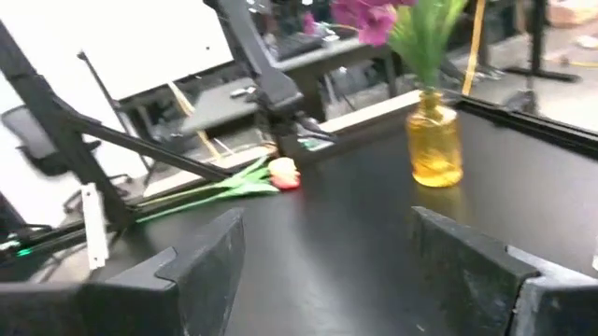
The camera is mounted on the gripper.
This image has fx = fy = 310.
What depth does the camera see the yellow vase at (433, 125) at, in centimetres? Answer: 38.7 centimetres
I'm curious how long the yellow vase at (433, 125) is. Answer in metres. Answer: 0.131 metres
